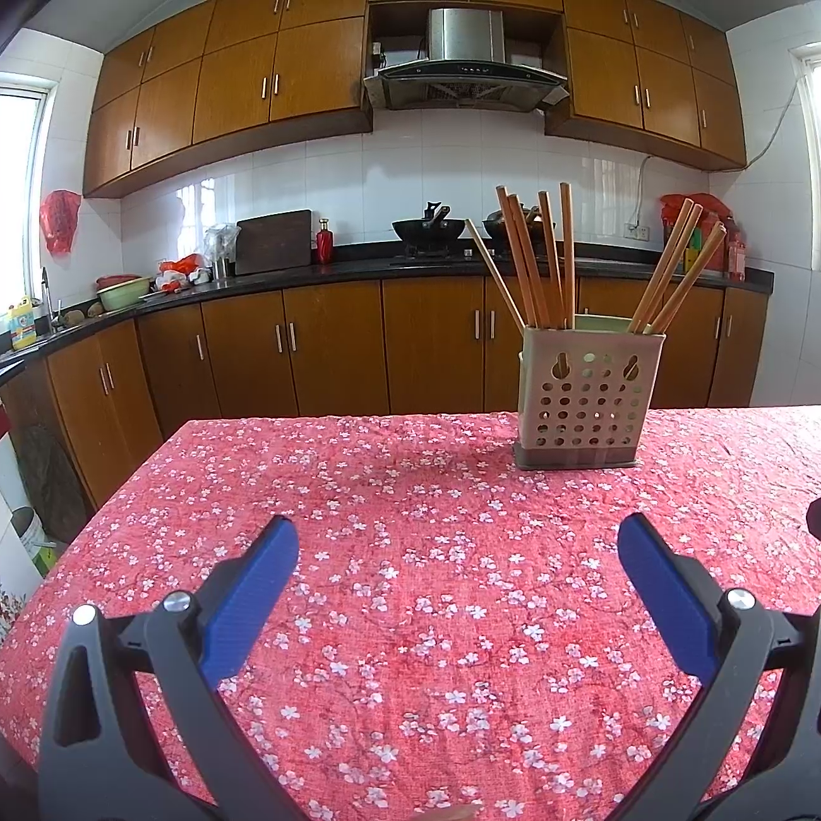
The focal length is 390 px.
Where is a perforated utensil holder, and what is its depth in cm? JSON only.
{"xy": [588, 377], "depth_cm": 33.2}
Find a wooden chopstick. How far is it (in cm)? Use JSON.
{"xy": [652, 292], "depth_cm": 28.3}
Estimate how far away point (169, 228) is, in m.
1.527
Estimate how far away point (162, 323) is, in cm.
123.4
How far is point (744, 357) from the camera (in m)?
1.589
